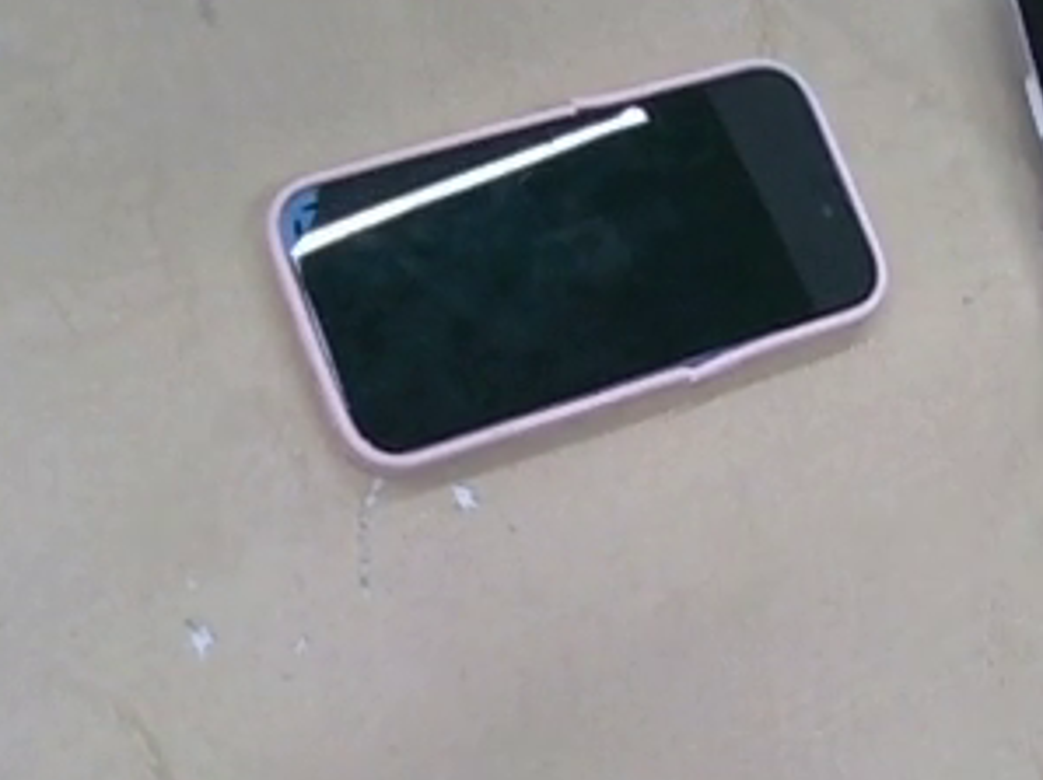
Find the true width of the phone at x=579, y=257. 76 mm
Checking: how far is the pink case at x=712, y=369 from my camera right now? 376 mm
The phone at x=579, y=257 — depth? 371 mm
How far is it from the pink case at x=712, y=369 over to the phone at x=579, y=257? 43 mm
